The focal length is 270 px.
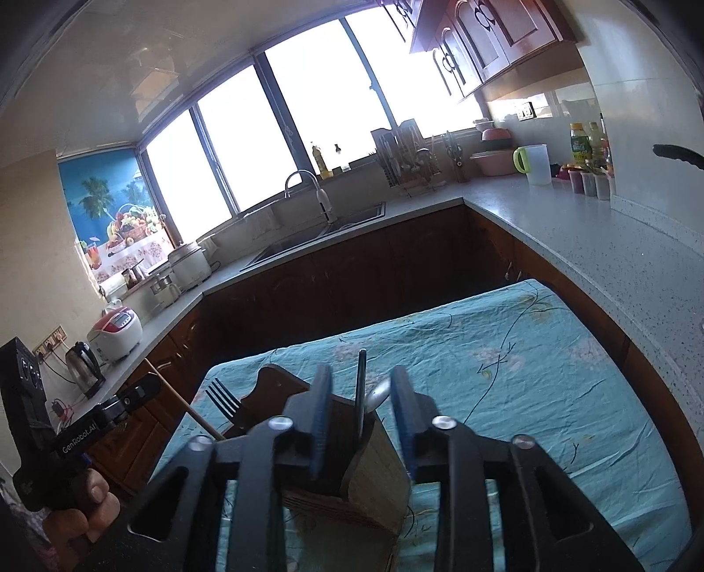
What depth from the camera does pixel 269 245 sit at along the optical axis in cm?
170.5

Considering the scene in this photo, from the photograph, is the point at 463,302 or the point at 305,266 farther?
the point at 305,266

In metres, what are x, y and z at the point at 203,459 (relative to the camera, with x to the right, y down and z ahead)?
(-0.045, 0.046, 0.061)

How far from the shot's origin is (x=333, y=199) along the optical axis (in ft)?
5.089

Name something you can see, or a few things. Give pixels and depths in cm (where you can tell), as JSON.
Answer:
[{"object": "holder", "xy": [379, 475], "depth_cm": 16.9}, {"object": "dark-handled utensil", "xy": [361, 383]}]

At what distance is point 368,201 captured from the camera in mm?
1532

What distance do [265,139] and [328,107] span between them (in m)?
0.503

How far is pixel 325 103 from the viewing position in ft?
4.760

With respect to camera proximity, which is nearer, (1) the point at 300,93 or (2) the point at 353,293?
(2) the point at 353,293

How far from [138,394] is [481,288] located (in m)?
1.244

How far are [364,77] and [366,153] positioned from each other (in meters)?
0.572

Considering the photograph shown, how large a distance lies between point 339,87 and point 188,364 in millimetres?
1898

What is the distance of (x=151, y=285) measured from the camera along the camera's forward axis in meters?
1.461

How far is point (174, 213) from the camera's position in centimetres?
189.1

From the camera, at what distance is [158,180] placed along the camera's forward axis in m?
1.743

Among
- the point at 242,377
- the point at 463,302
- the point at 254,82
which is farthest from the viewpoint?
the point at 254,82

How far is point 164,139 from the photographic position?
156.6cm

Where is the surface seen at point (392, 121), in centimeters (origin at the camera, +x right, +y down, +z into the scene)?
(22.7, -116.8, 146.2)
